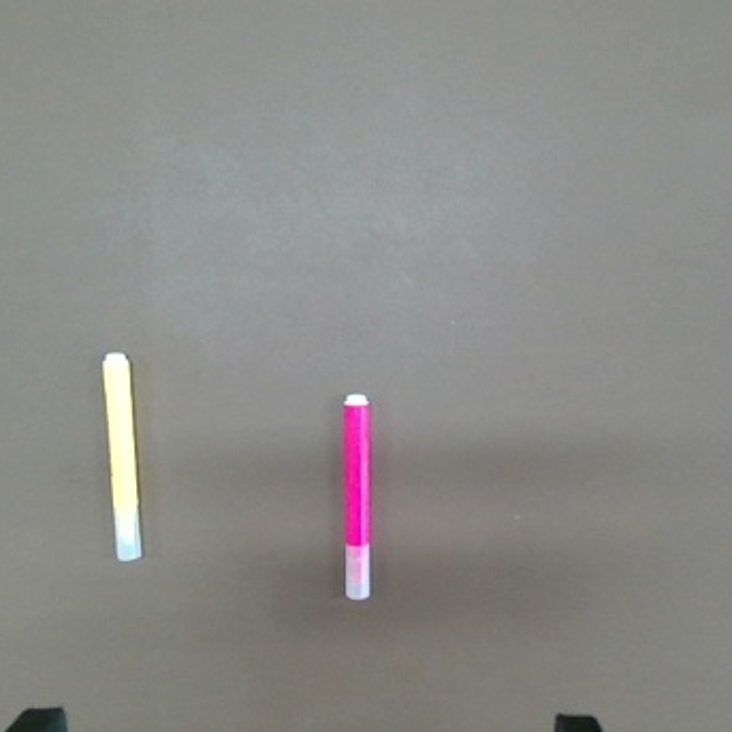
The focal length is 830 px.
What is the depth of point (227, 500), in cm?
53.8
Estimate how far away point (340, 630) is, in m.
0.549
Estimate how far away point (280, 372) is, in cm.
52.8
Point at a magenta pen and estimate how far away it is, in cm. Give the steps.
Pixel: (359, 496)
Endpoints: (357, 395), (357, 598)
Span in the image = 598 − 395 = 203 px
Physical span ≈ 13.2 cm
Depth = focal length × physical span ÷ span in the image = 830 × 13.2 ÷ 203 = 54.0 cm
